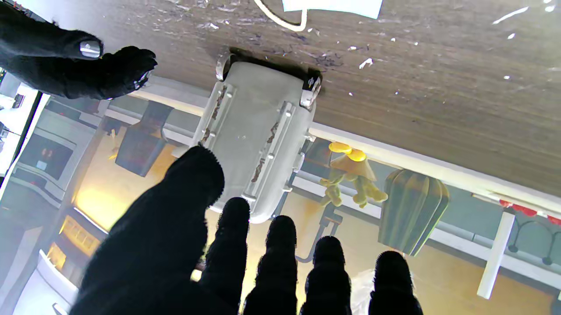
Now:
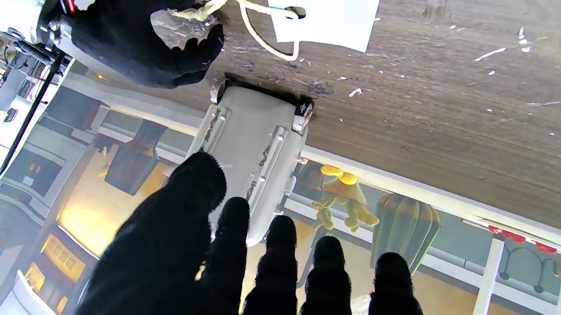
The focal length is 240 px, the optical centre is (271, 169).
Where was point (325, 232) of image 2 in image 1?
[333, 209]
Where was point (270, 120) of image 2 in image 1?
[277, 95]
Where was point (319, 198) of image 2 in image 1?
[327, 176]
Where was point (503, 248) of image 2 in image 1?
[514, 222]
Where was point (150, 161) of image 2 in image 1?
[158, 142]
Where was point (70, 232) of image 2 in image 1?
[86, 213]
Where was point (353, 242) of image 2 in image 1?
[361, 218]
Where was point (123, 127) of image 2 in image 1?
[129, 108]
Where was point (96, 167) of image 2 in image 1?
[105, 150]
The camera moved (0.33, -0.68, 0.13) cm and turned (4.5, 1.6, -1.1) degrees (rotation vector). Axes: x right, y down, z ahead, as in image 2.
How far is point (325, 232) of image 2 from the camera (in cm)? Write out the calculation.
In image 1: (333, 209)
Lens distortion: small
Without the rotation = (333, 209) rotated by (-4.5, -1.6, 1.1) degrees = (326, 229)
Parallax in y = 229 − 232 = -3 px, too small to triangulate
Depth ≈ 54.5 cm
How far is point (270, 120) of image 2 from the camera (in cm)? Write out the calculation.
In image 1: (277, 95)
Lens distortion: small
Without the rotation = (277, 95) rotated by (-4.5, -1.6, 1.1) degrees = (271, 115)
Parallax in y = 115 − 120 = -5 px, too small to triangulate
Depth ≈ 41.5 cm
